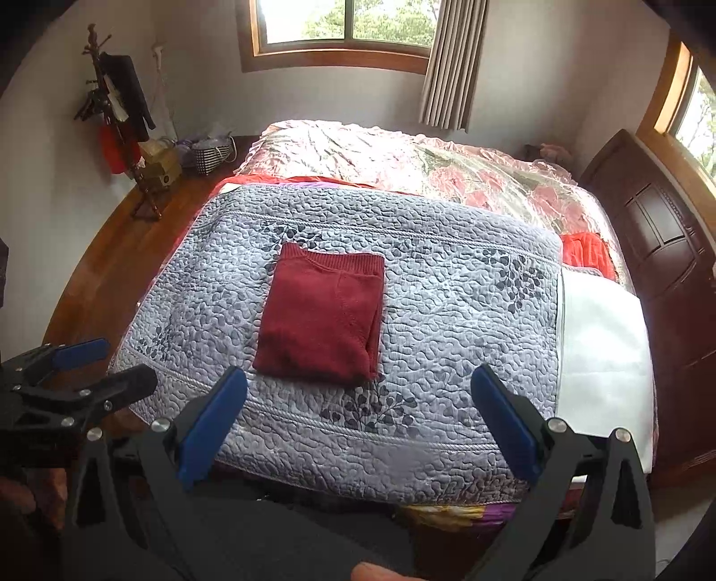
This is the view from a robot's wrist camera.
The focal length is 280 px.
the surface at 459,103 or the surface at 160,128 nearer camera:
The surface at 459,103.
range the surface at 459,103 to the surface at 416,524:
6.9 ft.
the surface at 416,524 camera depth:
1.5 ft.
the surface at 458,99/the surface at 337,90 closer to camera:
The surface at 458,99.
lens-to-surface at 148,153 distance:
5.1 ft.
